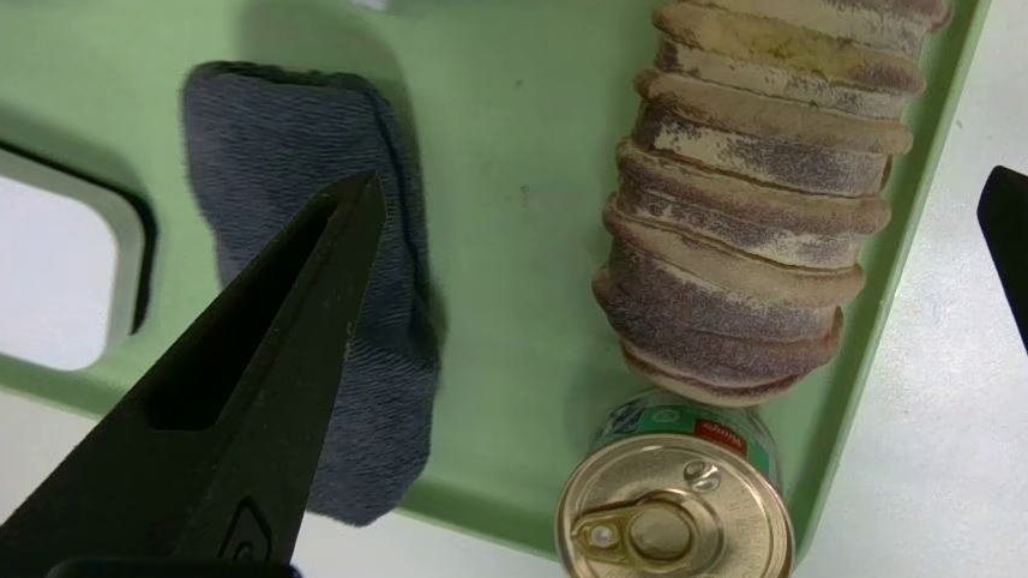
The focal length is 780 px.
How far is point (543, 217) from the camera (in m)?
0.243
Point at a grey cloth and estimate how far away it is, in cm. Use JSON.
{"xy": [288, 130], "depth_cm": 19.0}
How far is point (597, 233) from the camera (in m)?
0.241
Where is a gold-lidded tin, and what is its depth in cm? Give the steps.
Location: (672, 511)
Edge pixels: (564, 492), (792, 545)
Size in pixels = √((792 - 564)² + (545 - 492)²) = 234 px
Real size ≈ 6.4 cm
Depth = focal length × real size / size in pixels = 780 × 6.4 / 234 = 21.3 cm
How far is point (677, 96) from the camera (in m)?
0.183
